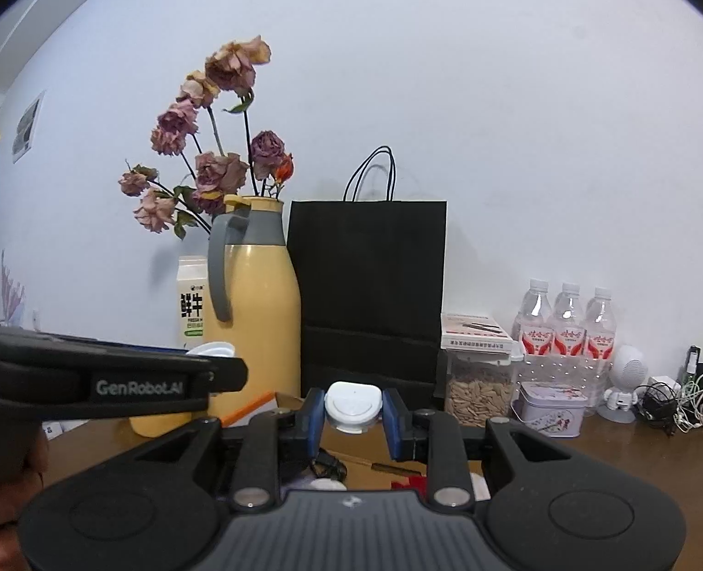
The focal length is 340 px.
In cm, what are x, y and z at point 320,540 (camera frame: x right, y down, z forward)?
(-0.5, 3.9, 4.2)

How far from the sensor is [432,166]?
576 mm

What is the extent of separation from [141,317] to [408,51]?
0.902 metres

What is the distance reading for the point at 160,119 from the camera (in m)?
0.410

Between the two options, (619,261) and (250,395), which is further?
(619,261)

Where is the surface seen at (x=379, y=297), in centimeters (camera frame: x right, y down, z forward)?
(4.1, 1.8, 50.2)

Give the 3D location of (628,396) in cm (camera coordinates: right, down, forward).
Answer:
(49.9, 18.6, 43.8)

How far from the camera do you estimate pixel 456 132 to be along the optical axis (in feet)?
1.832

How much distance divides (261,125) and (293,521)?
748 millimetres

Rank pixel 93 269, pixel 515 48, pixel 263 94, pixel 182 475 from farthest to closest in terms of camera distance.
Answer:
pixel 93 269
pixel 263 94
pixel 515 48
pixel 182 475

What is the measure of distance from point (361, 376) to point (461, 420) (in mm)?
168

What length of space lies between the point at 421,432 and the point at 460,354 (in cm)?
37.8

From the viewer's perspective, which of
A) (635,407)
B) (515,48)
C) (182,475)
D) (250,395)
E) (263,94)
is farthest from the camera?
(263,94)

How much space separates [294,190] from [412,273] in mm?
311

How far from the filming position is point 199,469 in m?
0.061

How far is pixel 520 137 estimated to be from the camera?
0.526 m

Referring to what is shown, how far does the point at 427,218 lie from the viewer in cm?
46.7

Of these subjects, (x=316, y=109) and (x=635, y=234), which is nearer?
(x=635, y=234)

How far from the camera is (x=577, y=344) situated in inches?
18.55

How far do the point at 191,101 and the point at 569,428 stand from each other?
778 millimetres

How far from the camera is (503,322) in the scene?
559 mm

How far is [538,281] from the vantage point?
1.663ft

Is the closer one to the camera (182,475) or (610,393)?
(182,475)
